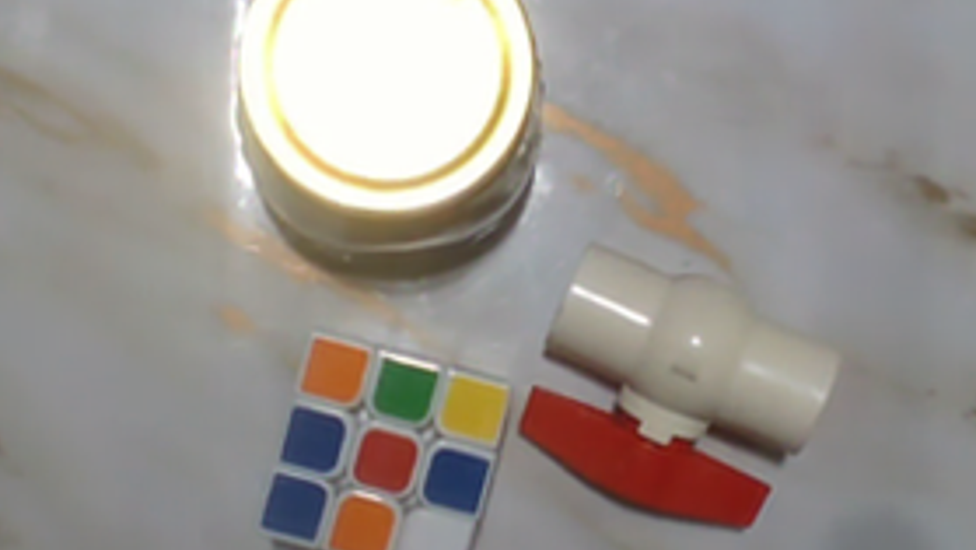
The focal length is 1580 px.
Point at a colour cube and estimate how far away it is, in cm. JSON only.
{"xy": [393, 436], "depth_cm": 40.4}
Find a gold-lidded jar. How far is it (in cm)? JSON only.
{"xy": [393, 82], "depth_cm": 37.4}
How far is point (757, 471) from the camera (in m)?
0.462
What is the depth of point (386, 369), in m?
0.405
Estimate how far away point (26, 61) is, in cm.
45.7
